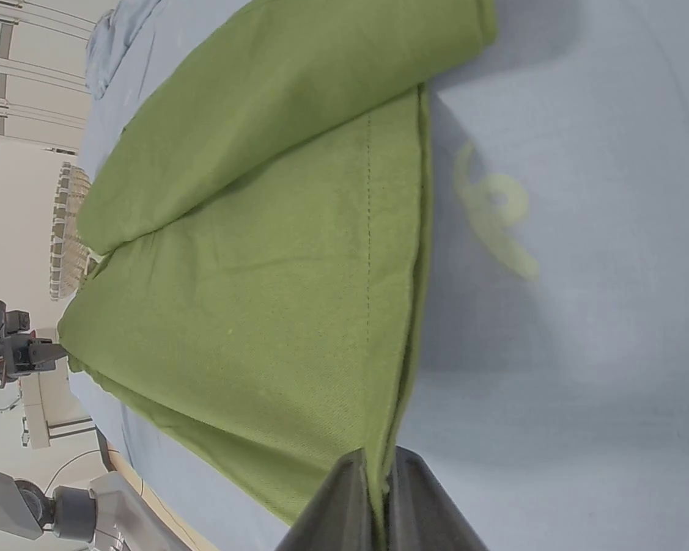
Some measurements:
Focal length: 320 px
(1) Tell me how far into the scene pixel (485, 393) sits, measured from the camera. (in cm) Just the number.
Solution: 9.9
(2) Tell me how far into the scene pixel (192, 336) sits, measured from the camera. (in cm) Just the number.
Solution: 19.9
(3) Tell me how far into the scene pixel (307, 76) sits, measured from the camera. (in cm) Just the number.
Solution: 12.4
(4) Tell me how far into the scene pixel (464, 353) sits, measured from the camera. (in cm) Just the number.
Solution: 10.5
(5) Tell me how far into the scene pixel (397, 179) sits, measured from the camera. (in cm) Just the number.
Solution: 11.8
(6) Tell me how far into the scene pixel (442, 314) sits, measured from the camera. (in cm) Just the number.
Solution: 11.1
